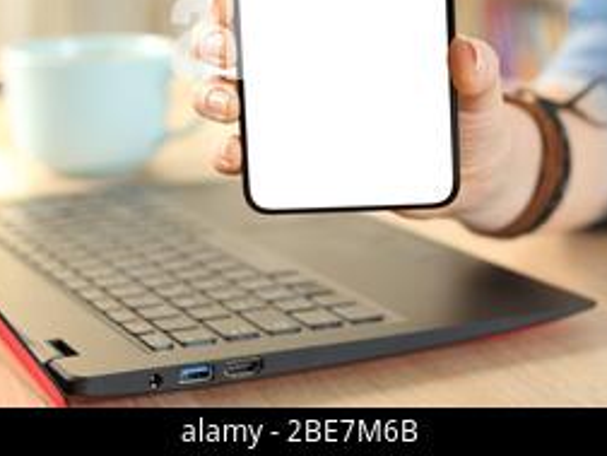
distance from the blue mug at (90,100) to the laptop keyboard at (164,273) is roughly eleven inches
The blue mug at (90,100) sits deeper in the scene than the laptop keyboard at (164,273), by ten inches.
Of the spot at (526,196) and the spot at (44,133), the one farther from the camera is the spot at (44,133).
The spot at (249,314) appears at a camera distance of thirty-nine inches.
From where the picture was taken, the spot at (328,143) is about thirty-five inches away.
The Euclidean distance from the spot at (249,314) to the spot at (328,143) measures five inches.
